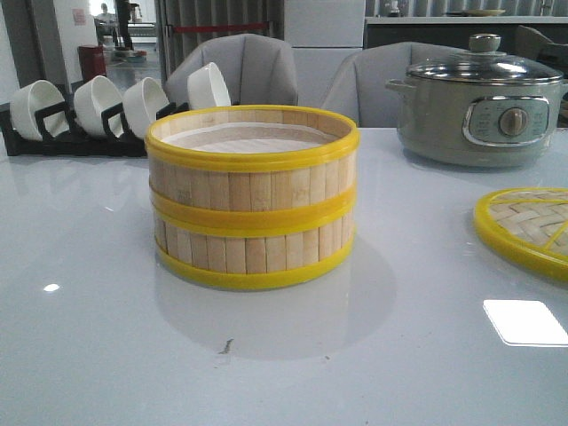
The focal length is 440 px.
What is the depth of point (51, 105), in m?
0.838
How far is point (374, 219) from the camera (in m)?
0.544
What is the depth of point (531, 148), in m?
0.656
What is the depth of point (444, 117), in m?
0.665
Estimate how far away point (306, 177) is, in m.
0.376
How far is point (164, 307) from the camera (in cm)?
38.5
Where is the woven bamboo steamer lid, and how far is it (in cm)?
(529, 226), 45.7 cm
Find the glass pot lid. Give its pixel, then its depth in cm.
(484, 61), 69.9 cm
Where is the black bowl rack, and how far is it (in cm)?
(58, 136), 84.5 cm
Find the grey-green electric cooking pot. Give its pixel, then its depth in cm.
(453, 124), 65.9 cm
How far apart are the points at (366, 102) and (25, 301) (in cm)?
88.6
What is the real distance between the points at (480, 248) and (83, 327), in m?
0.398
